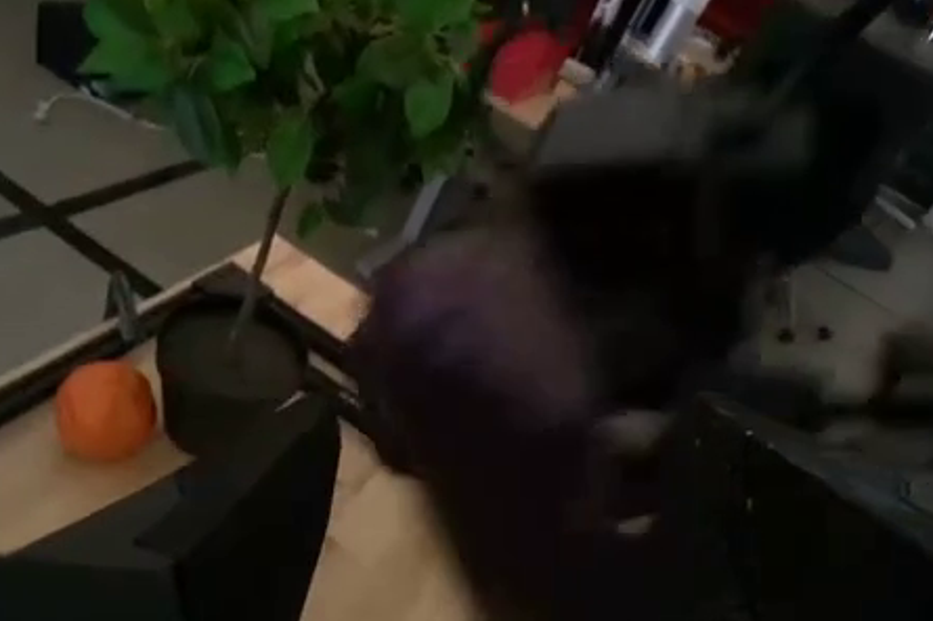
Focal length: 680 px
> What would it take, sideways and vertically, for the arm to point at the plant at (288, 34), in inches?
left by 3.9 inches; up by 2.8 inches
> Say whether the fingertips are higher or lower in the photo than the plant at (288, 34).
lower
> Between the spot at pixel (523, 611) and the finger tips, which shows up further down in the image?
the spot at pixel (523, 611)
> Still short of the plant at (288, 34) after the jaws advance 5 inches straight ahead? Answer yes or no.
yes
